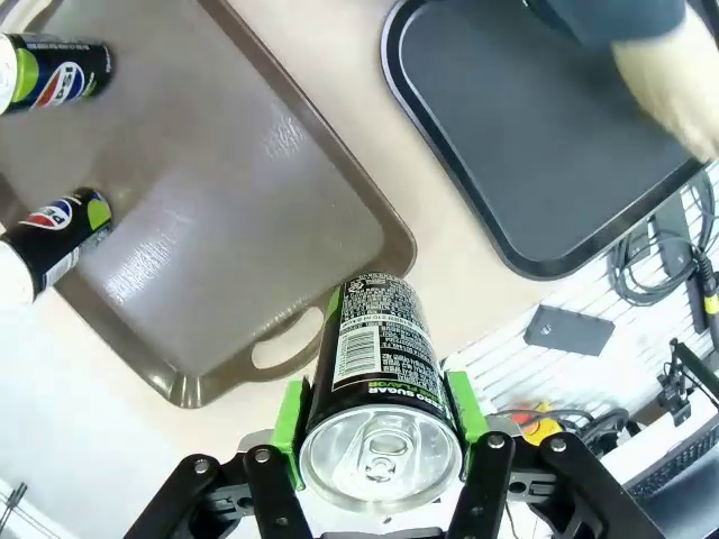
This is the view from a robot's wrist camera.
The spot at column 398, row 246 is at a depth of 0.316 m.
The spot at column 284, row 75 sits 0.261 m from the camera.
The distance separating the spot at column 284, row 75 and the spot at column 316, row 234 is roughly 0.124 m.
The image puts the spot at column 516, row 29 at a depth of 0.248 m.
